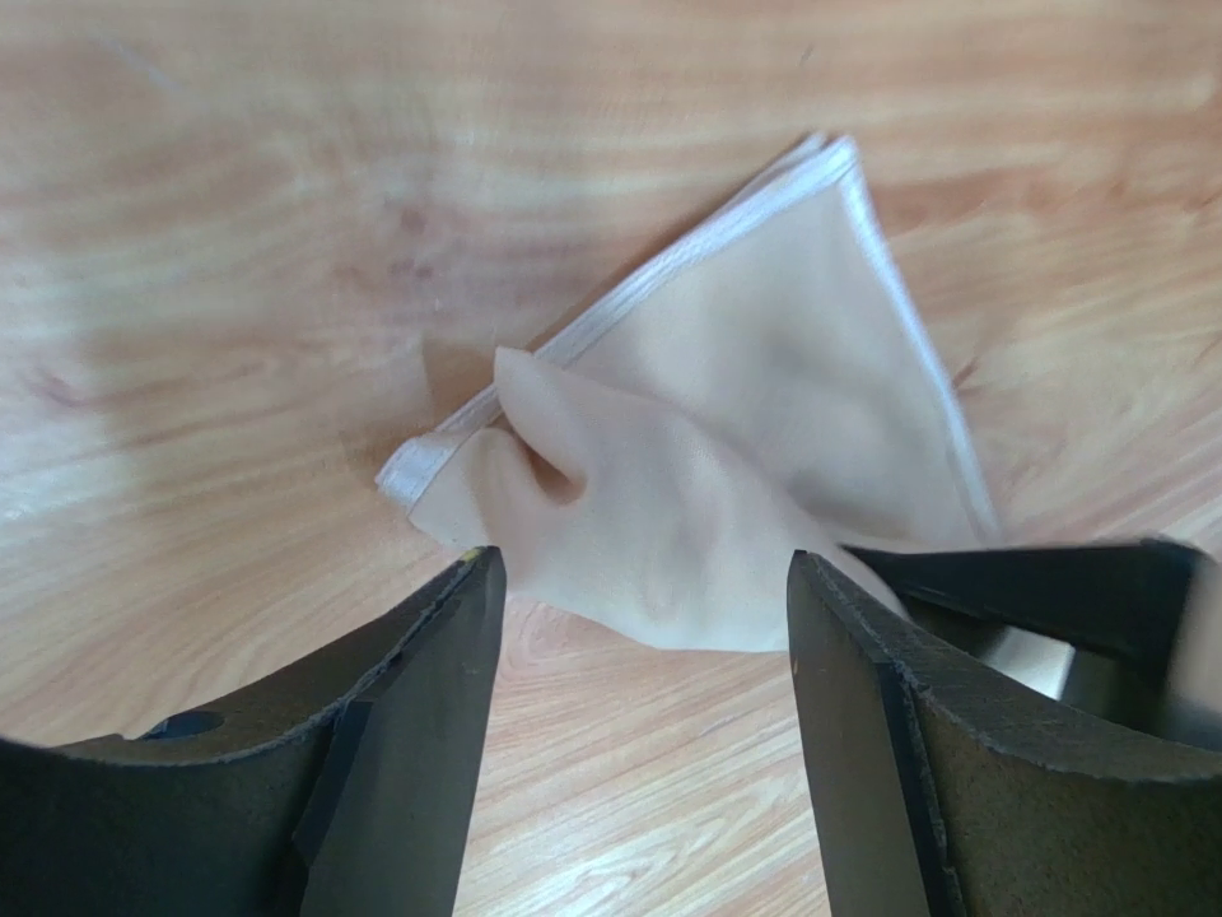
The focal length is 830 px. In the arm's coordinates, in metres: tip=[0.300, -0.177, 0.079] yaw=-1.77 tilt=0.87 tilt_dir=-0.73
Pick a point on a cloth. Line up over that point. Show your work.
Cloth: at (696, 473)
Where the gripper would land: (545, 522)
Error right in the image: about 0.039 m
Error up in the image: about 0.009 m
Image right, in the arm's axes = (cos(yaw), sin(yaw)) = (cos(-1.77), sin(-1.77)) = (-0.198, -0.980)
Image up, in the arm's axes = (-sin(yaw), cos(yaw)) = (0.980, -0.198)
Move = error right * image right + error up * image up = 0.039 * (-0.198, -0.980) + 0.009 * (0.980, -0.198) = (0.001, -0.040) m
Target = tip + move = (0.300, -0.177) + (0.001, -0.040) = (0.301, -0.217) m
Length of the move = sqrt(0.001^2 + (-0.040)^2) = 0.040 m
Already lined up (within 0.02 m)? 0.040 >= 0.02, so no
